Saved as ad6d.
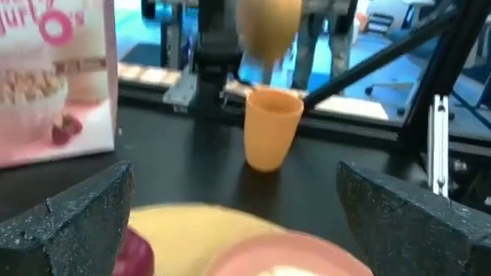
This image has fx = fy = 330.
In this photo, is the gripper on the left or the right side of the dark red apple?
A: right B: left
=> A
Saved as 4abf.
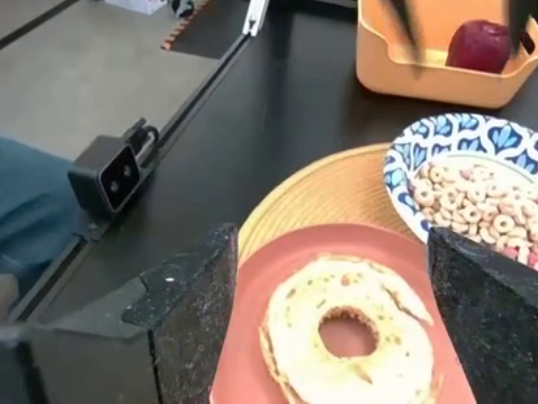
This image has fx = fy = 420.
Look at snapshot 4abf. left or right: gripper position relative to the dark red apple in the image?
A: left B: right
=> A
